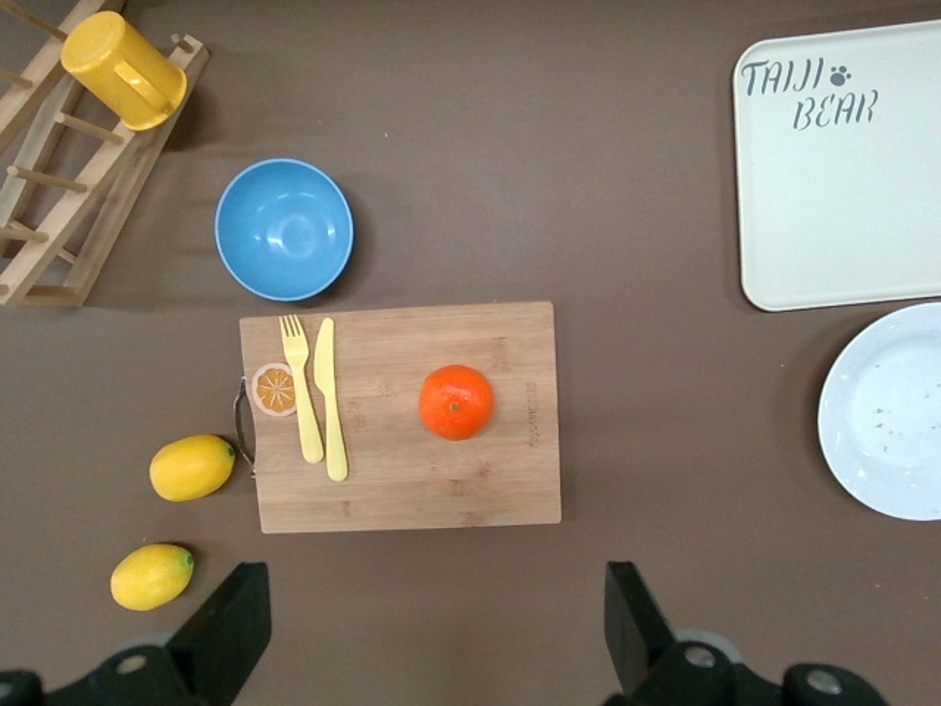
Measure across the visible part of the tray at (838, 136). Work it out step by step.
Real size ≈ 26.4 cm
Opposite edges: (836, 34), (847, 303)
Size in pixels = √((847 − 836)² + (303 − 34)²) = 269 px
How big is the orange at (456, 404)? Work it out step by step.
Real size ≈ 7.3 cm
Opposite edges: (456, 365), (456, 440)
Size in pixels = 440 − 365 = 75 px
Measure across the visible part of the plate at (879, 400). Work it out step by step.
Real size ≈ 20.0 cm
Opposite edges: (879, 319), (879, 511)
Size in pixels = 511 − 319 = 192 px
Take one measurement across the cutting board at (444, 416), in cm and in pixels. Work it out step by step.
Real size ≈ 32.1 cm
Opposite edges: (255, 424), (556, 412)
Size in pixels = √((556 − 255)² + (424 − 412)²) = 301 px
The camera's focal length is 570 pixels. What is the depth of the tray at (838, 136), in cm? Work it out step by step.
Depth = focal length × real size / size in pixels = 570 × 26.4 / 269 = 55.9 cm
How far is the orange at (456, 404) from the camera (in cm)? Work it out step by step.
Depth = focal length × real size / size in pixels = 570 × 7.3 / 75 = 55.5 cm
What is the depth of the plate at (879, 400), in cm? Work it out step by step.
Depth = focal length × real size / size in pixels = 570 × 20.0 / 192 = 59.4 cm
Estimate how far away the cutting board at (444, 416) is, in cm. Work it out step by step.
Depth = focal length × real size / size in pixels = 570 × 32.1 / 301 = 60.8 cm
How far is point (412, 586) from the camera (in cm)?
63.7
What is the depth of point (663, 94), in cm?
57.0
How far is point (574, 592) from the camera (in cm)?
63.1
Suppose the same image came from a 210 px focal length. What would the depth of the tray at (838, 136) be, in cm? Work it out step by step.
Depth = focal length × real size / size in pixels = 210 × 26.4 / 269 = 20.6 cm
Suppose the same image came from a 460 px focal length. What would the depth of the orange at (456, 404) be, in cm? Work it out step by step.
Depth = focal length × real size / size in pixels = 460 × 7.3 / 75 = 44.8 cm
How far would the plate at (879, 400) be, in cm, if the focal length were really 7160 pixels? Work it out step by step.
Depth = focal length × real size / size in pixels = 7160 × 20.0 / 192 = 745.8 cm
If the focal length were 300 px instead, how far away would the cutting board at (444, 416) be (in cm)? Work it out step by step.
Depth = focal length × real size / size in pixels = 300 × 32.1 / 301 = 32.0 cm
